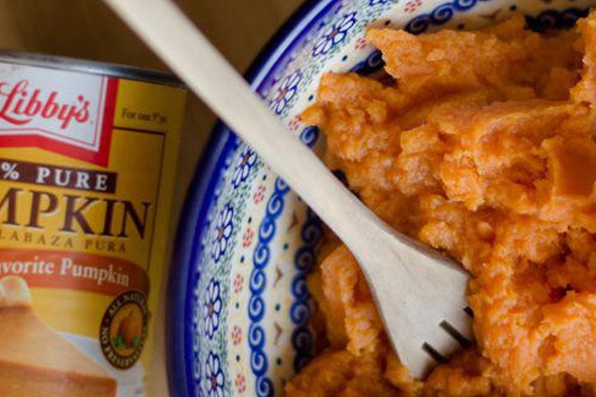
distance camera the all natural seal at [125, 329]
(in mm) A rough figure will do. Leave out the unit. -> 371
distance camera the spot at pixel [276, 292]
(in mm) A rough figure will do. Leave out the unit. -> 387
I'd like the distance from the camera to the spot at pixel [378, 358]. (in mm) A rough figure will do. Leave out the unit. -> 382
